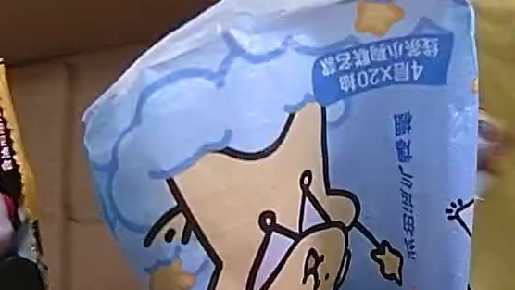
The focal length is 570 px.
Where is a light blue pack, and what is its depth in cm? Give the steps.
Location: (285, 155)
Opposite edges: (120, 248), (470, 248)
Size in pixels = 470 - 120 = 350 px
True size ≈ 5.7 cm
Distance from the camera = focal length × true size / size in pixels = 570 × 5.7 / 350 = 9.3 cm
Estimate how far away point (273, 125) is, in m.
0.087
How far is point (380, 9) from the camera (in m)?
0.087
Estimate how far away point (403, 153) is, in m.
0.092
